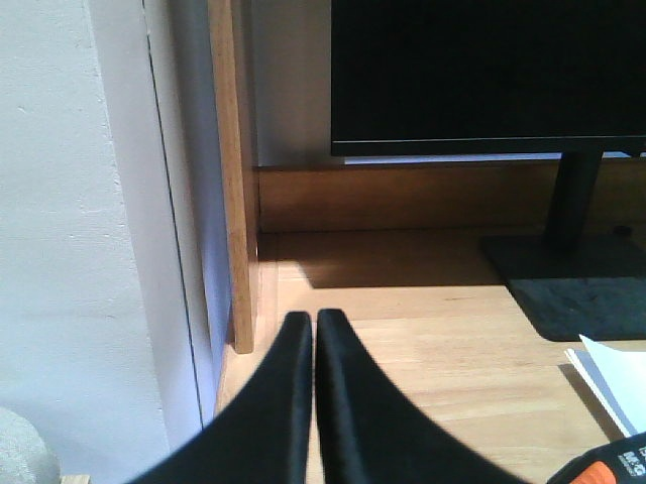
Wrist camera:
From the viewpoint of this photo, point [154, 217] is 16.3 in away.
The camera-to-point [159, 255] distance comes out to 16.8 in.
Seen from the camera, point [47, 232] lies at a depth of 14.3 in.
